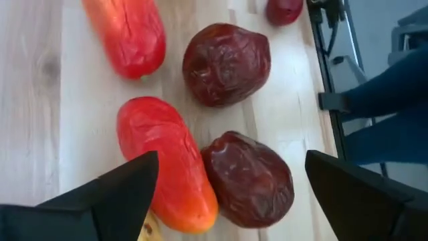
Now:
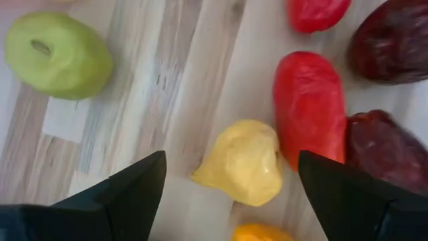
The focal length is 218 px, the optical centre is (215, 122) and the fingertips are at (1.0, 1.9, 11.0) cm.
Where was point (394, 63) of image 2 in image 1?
[220, 88]
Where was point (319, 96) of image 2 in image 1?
[163, 139]
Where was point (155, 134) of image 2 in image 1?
out of view
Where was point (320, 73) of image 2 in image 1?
[157, 116]
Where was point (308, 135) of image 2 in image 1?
[167, 185]
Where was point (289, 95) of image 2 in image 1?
[133, 147]
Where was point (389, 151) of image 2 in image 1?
[247, 169]
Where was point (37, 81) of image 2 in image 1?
out of view
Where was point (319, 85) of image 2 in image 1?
[161, 128]
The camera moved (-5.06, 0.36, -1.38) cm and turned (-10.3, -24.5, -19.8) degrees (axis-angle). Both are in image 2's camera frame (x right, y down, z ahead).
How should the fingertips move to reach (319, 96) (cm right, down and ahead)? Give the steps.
In image 1: (163, 139)
Lens distortion: small
With the camera's turn undone = (163, 139) rotated by (10.3, 24.5, 19.8) degrees = (260, 98)
Parallax in x = 260 - 319 = -59 px
Pixels from centre = 260 - 215 = 45 px
Depth = (focal length × move right - pixels from centre × move ahead) / parallax = (218 × (-5.06) - 45 × (-1.38)) / (-59) = (-1103.08 - (-62.1)) / (-59) = -1040.98 / (-59) = 17.6 cm
Right of the camera = (x - centre x) × depth / focal length = (319 - 215) × 17.6 / 218 = 8.4 cm
Down from the camera = (y - centre y) × depth / focal length = (96 - 122) × 17.6 / 218 = -2.1 cm
Offset = (right, down, depth) - fingertips = (8.4, -2.1, 17.6) - (1.0, 1.9, 11.0) = (7.4, -4.0, 6.6) cm
If I closed now, would that point be between the fingertips? no
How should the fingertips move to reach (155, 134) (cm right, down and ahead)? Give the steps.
In image 1: out of view, so can't triangulate
Depth by eye ≈ 22.9 cm
Right of the camera = (x - centre x) × depth / focal length = (155 - 215) × 22.9 / 218 = -6.3 cm
Down from the camera = (y - centre y) × depth / focal length = (134 - 122) × 22.9 / 218 = 1.3 cm
Offset = (right, down, depth) - fingertips = (-6.3, 1.3, 22.9) - (1.0, 1.9, 11.0) = (-7.3, -0.6, 11.9) cm
If I closed now, would that point be between the fingertips? no
